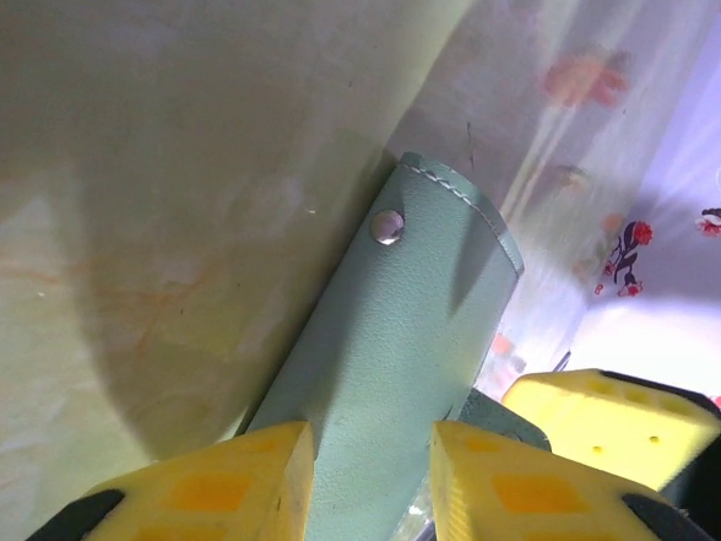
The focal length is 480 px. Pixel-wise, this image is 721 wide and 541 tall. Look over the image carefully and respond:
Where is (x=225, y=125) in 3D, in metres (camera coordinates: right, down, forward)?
(-0.018, -0.020, 0.065)

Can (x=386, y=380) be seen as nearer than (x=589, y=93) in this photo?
Yes

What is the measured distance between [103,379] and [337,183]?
0.164 ft

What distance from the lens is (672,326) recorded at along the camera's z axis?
2.051 ft

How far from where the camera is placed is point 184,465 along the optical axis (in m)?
0.073

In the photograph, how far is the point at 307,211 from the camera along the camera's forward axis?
0.086m

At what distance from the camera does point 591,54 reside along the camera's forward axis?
0.194 m

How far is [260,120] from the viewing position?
69mm

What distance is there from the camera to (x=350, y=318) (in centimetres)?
9.5

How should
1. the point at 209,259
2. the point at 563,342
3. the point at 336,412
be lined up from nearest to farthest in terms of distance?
the point at 209,259 → the point at 336,412 → the point at 563,342

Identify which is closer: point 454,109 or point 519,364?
point 454,109

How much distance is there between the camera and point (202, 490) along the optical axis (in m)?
0.068

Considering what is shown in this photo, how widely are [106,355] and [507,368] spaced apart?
0.293 m

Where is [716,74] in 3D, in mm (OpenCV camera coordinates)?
(433, -239, 575)

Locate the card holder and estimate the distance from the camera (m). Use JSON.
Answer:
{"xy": [388, 337], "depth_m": 0.096}

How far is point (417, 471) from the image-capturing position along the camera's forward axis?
113 mm
